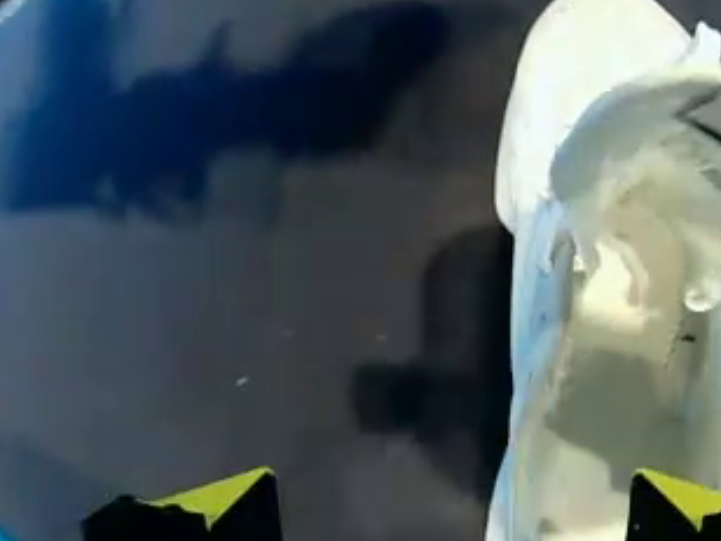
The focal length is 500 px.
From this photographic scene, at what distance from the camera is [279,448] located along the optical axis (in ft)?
0.876

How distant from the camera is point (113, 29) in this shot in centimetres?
35.5

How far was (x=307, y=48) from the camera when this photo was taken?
0.278 m

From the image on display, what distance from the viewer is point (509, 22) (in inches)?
9.31

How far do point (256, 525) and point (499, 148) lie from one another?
20.3cm

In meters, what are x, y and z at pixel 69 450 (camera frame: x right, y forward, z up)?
(-0.249, 0.340, -0.141)

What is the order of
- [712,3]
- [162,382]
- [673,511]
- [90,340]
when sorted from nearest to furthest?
1. [673,511]
2. [712,3]
3. [162,382]
4. [90,340]

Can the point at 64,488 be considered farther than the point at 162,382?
Yes

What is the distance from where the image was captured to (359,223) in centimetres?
25.7

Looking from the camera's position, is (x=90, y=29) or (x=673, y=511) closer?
(x=673, y=511)

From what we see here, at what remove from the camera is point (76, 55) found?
37.3 cm

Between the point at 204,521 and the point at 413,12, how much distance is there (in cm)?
26.8

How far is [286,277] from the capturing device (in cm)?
27.1

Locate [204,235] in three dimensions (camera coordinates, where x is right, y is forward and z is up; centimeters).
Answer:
(-9.6, 29.4, 2.2)

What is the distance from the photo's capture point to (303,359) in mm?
264

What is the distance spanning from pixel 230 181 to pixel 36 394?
0.895 ft

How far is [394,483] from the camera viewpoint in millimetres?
242

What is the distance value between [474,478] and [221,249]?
0.191 m

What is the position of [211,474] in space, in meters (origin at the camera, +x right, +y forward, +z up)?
(-0.098, 0.284, -0.125)

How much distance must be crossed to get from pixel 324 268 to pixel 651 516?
0.679ft

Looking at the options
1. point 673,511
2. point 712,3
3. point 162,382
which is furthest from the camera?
point 162,382

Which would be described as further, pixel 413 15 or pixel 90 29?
pixel 90 29

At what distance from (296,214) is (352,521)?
17.1 centimetres
